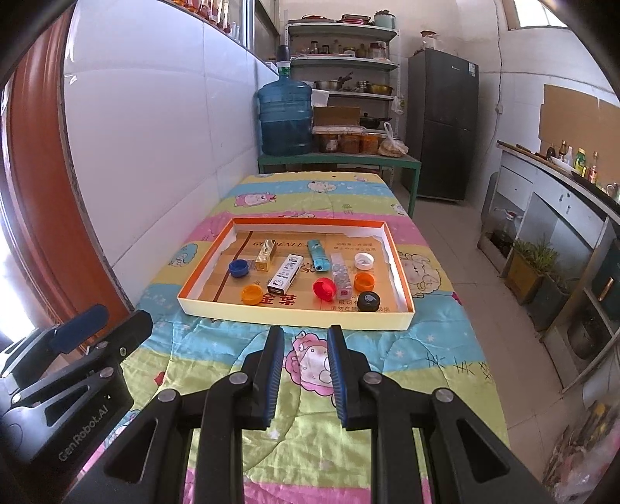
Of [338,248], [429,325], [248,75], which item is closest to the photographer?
[429,325]

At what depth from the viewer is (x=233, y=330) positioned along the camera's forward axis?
0.281 metres

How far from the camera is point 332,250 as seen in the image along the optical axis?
0.410 meters

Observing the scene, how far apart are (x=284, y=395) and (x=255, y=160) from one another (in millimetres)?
1043

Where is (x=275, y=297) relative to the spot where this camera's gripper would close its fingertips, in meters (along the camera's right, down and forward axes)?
(-0.045, -0.001, 0.195)

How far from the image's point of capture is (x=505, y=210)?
1.086m

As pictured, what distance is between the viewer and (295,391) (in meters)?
0.220

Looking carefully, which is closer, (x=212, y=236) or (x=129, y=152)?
(x=129, y=152)

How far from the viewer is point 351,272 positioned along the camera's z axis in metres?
0.361

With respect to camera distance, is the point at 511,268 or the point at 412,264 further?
the point at 511,268

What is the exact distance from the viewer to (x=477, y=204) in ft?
6.040

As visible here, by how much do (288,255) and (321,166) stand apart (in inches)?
45.69

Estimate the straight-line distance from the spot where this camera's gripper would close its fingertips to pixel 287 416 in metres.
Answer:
0.125

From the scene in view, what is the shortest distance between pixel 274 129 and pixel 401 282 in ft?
3.413

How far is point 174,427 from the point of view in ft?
0.174

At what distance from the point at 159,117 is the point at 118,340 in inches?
17.33

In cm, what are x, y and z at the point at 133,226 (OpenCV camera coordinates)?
(-28.4, -7.3, 31.0)

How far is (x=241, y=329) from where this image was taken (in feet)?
0.925

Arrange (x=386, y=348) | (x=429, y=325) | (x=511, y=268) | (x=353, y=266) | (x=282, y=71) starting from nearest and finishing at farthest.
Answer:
(x=386, y=348), (x=429, y=325), (x=353, y=266), (x=282, y=71), (x=511, y=268)

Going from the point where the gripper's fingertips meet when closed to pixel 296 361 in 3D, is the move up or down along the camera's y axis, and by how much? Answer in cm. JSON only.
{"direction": "down", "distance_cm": 6.3}

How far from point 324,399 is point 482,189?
2.425 m

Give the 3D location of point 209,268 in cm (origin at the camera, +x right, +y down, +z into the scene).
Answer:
(-15.9, -0.4, 36.7)

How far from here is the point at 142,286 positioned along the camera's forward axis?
0.337 metres

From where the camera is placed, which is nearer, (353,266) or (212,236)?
(353,266)

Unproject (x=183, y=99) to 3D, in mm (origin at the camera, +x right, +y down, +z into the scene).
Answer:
(-279, -388, 378)

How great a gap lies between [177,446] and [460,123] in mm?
2445

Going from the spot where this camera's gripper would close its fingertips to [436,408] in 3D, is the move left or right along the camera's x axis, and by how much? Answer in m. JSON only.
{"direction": "right", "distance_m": 0.040}
